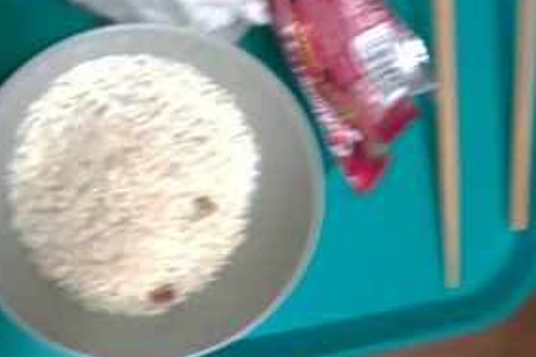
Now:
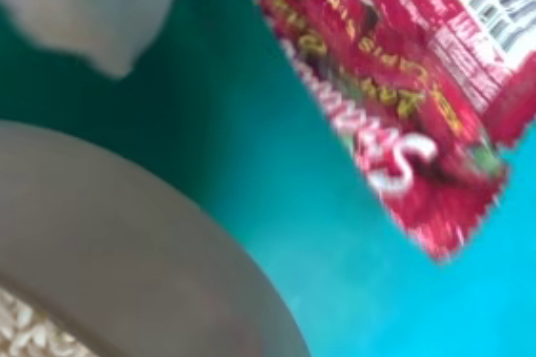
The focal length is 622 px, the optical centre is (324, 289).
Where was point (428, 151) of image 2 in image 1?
[357, 138]
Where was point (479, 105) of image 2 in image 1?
[376, 122]
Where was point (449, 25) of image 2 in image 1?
[362, 81]
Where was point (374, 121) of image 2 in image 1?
[338, 119]
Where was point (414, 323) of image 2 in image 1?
[327, 257]
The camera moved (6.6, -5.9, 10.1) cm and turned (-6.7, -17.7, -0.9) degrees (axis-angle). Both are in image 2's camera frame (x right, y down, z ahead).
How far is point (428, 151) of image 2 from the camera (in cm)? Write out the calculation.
In image 1: (357, 138)
Lens distortion: small
Corrected for the turn = (357, 138) rotated by (6.7, 17.7, 0.9) degrees = (568, 46)
Parallax in x = 568 - 428 = 140 px
Pixels from centre = 568 - 324 = 244 px
Depth = (focal length * move right - pixels from centre * move ahead) / parallax = (622 * 6.6 - 244 * 10.1) / 140 = (4105.2 - 2464.4) / 140 = 1640.8 / 140 = 11.7 cm
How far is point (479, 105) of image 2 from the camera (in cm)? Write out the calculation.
In image 1: (376, 122)
Lens distortion: small
Corrected for the turn = (376, 122) rotated by (6.7, 17.7, 0.9) degrees = (592, 26)
Parallax in x = 592 - 479 = 113 px
Pixels from centre = 592 - 324 = 268 px
Depth = (focal length * move right - pixels from centre * move ahead) / parallax = (622 * 6.6 - 268 * 10.1) / 113 = (4105.2 - 2706.8) / 113 = 1398.4 / 113 = 12.4 cm
